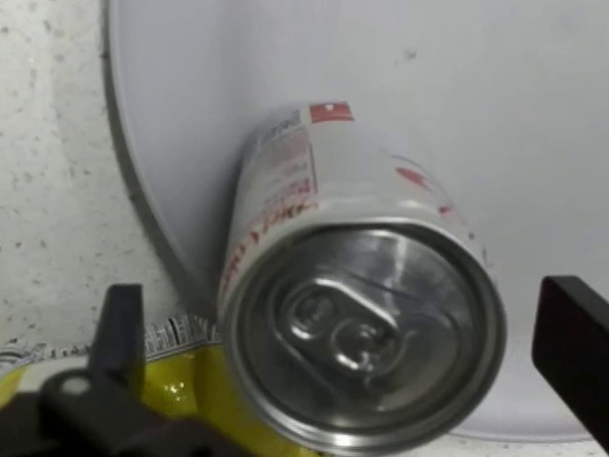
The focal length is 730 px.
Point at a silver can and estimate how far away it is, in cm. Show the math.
Location: (358, 294)
Edges: (221, 322), (475, 238)
Size in pixels = sqrt((475 - 221)^2 + (322 - 238)^2) = 268 px
Physical size ≈ 5.3 cm
Distance from the camera = focal length * physical size / size in pixels = 730 * 5.3 / 268 = 14.4 cm
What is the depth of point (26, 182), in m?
0.251
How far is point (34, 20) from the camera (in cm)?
23.3
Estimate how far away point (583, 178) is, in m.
0.231
